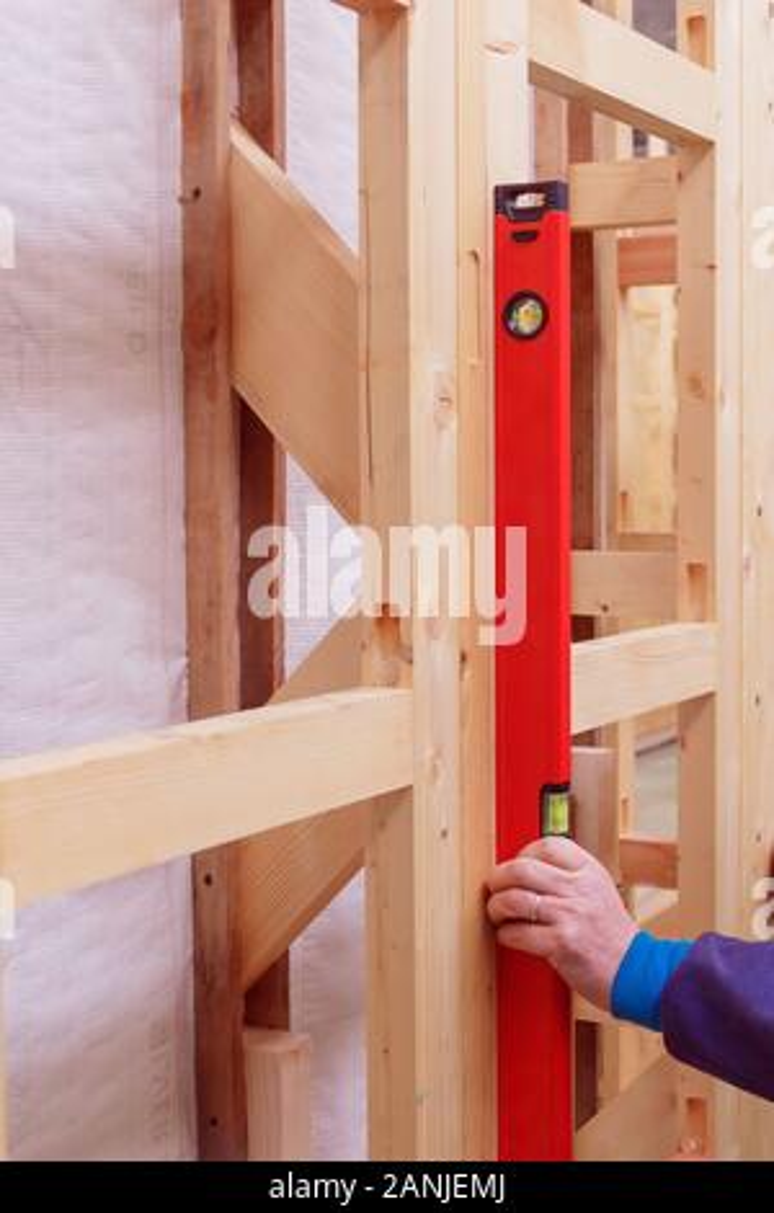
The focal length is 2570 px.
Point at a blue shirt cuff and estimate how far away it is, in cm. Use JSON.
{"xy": [646, 979], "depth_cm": 190.0}
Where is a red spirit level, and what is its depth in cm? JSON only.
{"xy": [543, 638], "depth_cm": 186.7}
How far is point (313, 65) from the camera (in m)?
2.363
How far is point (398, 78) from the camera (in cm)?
179.1
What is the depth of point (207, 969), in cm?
224.9
